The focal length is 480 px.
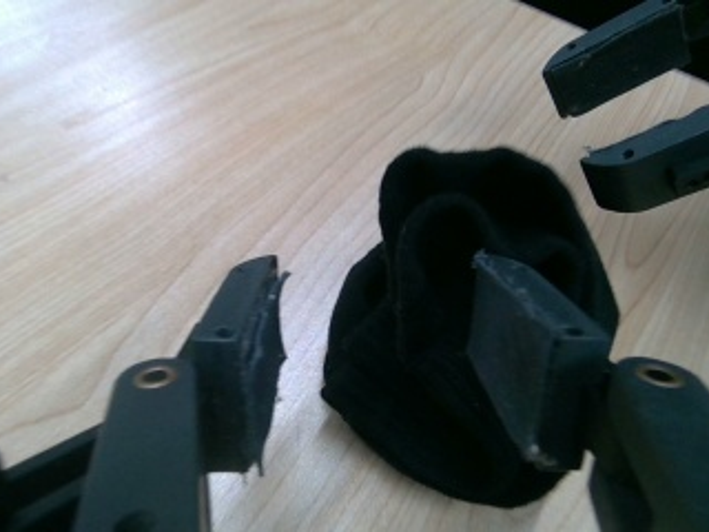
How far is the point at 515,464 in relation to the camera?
103 mm

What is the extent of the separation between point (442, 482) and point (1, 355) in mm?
133

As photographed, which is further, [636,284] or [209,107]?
[209,107]

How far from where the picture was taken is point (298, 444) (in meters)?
0.140

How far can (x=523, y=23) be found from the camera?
314mm

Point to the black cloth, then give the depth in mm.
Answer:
(424, 382), 106 mm

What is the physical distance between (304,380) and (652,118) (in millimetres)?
244

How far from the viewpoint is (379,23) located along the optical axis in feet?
0.942

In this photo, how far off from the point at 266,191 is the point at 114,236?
0.199 feet

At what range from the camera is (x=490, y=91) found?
0.262 meters

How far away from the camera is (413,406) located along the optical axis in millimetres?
113

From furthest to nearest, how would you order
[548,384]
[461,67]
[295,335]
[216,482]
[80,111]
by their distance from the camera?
[461,67] > [80,111] > [295,335] > [216,482] > [548,384]

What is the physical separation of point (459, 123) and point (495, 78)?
1.98 inches

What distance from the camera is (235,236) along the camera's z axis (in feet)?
0.589

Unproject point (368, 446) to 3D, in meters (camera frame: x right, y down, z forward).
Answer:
(0.004, 0.053, 0.142)

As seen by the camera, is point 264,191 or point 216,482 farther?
point 264,191

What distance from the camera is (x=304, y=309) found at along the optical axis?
16.6cm

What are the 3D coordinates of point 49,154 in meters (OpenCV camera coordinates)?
(-0.125, -0.046, 0.189)
